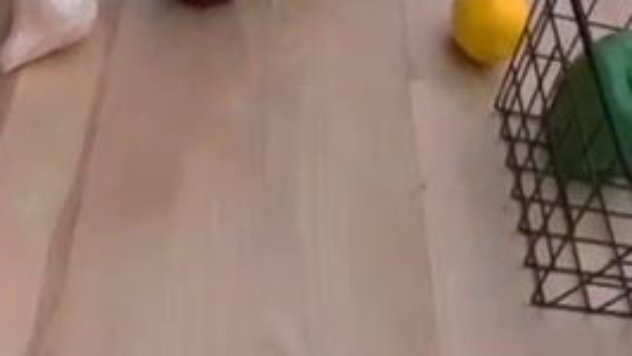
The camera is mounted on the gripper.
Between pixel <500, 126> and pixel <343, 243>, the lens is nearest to pixel <343, 243>.
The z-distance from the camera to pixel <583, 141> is 470 mm.
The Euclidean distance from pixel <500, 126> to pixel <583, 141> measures 60 mm.
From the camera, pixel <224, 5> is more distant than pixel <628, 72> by 71 mm.
